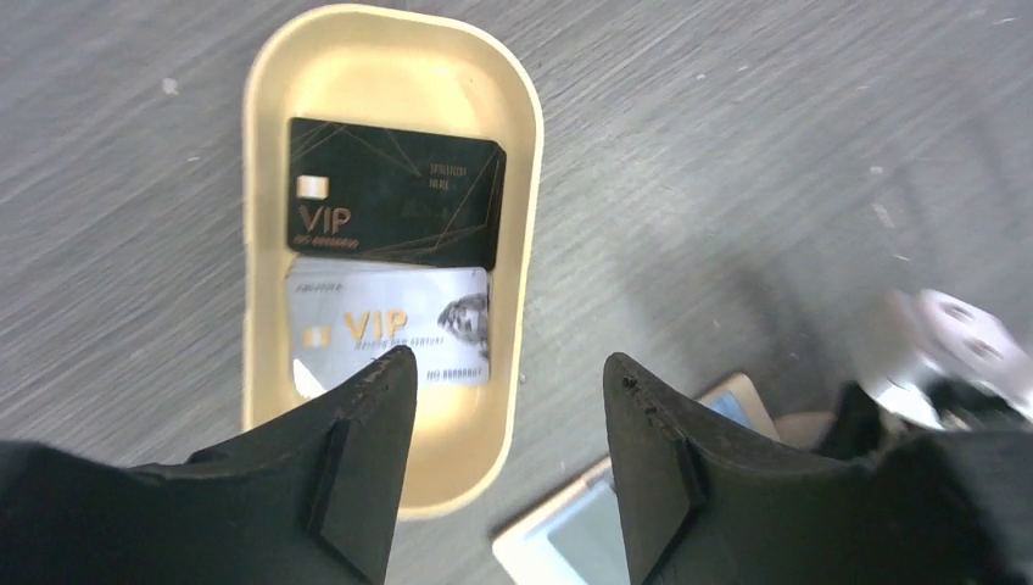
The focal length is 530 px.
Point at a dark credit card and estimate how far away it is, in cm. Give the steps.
Pixel: (396, 189)
Opposite edges: (289, 184), (500, 205)
Apparent size = √((500 − 289)² + (205 − 184)²) = 212 px
Physical size ≈ 8.6 cm
Depth = focal length × physical size / apparent size = 530 × 8.6 / 212 = 21.5 cm
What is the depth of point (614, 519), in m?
0.279
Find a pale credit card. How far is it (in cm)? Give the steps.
Pixel: (359, 311)
Opposite edges: (293, 335), (487, 329)
Apparent size = √((487 − 293)² + (335 − 329)²) = 194 px
Physical size ≈ 8.4 cm
Depth = focal length × physical size / apparent size = 530 × 8.4 / 194 = 22.9 cm
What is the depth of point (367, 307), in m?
0.226
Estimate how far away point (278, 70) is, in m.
0.190
